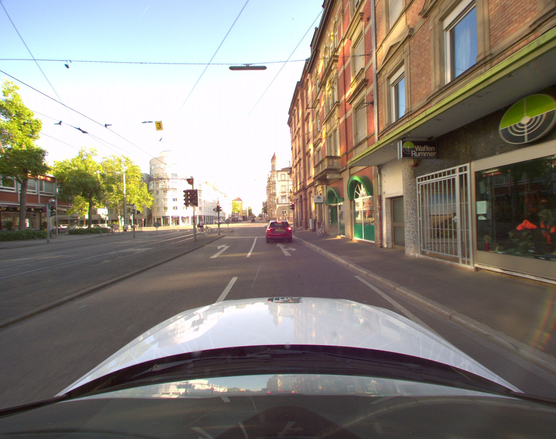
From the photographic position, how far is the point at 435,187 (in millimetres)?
6915

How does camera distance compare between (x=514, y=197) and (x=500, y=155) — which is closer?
(x=500, y=155)

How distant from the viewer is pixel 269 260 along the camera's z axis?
24.7ft

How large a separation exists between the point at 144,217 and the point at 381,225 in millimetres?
87942

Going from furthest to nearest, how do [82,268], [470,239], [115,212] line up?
[115,212]
[82,268]
[470,239]

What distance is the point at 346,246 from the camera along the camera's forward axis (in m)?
9.93

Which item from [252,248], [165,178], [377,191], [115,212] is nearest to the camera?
[377,191]

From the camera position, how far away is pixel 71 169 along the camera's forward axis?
28302 mm

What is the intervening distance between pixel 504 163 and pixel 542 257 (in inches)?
78.4

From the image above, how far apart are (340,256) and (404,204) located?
2878mm

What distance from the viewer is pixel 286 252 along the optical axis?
30.5ft

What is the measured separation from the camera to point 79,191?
2766 centimetres

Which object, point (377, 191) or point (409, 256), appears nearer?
point (409, 256)

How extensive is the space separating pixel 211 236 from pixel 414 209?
609 inches

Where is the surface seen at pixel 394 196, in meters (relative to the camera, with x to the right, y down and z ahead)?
(4.70, -0.91, 8.67)

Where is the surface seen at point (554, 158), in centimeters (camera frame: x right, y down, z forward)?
(976, -211, 745)

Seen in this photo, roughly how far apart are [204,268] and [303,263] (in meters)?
3.20

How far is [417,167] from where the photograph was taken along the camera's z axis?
22.7 feet

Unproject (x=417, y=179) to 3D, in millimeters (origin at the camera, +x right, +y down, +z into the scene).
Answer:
(4515, -1283, 6902)

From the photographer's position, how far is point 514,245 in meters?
4.89

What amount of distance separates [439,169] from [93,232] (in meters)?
38.1

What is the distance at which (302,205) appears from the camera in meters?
26.5

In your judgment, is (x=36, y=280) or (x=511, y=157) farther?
(x=36, y=280)
